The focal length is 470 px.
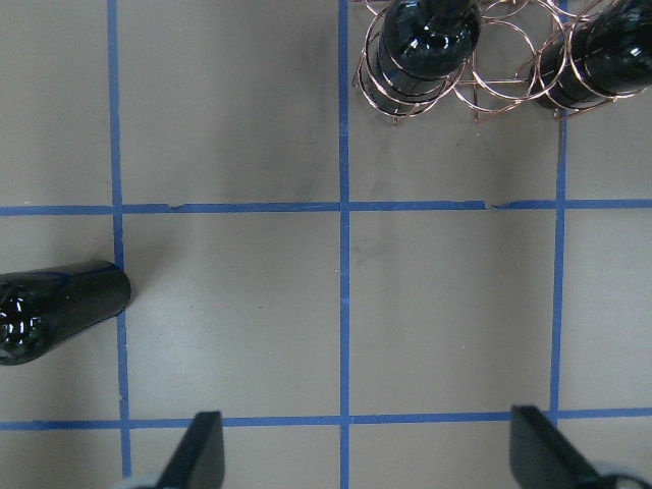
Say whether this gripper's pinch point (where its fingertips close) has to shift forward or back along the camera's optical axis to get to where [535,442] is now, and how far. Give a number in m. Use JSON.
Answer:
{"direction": "back", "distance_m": 0.032}

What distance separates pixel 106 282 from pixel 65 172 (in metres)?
0.134

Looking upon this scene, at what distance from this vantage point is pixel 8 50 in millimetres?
493

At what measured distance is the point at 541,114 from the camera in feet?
1.690

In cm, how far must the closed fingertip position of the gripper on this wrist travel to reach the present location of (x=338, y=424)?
40.4

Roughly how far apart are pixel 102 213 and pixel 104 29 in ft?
0.638

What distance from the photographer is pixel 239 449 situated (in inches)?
21.07

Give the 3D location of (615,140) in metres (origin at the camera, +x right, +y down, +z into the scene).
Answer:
(0.315, -0.112, 0.520)

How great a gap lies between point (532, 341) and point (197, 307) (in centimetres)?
37.9

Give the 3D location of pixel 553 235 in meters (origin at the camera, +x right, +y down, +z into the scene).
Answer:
(0.248, -0.006, 0.526)

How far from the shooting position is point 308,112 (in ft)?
1.665

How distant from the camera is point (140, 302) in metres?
0.518

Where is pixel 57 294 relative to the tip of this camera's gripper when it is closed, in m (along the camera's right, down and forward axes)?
(-0.235, -0.016, 0.224)

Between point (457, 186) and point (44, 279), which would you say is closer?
point (44, 279)

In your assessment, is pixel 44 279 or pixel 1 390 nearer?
pixel 44 279

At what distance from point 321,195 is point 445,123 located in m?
0.156

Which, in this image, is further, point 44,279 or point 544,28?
point 544,28

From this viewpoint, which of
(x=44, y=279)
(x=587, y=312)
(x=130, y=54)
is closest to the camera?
(x=44, y=279)

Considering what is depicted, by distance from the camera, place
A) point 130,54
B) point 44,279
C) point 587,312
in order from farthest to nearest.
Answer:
point 587,312 → point 130,54 → point 44,279

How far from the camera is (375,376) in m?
0.533

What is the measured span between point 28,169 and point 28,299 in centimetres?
21.0

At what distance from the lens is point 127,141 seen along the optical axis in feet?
1.654

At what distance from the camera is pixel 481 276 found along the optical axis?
1.730 feet

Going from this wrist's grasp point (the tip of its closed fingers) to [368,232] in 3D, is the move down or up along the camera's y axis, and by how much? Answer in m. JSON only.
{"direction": "up", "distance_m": 0.070}

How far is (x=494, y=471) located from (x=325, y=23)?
0.537m

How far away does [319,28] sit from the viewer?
50.1 cm

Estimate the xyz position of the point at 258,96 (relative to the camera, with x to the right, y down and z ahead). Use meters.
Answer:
(-0.079, -0.156, 0.505)
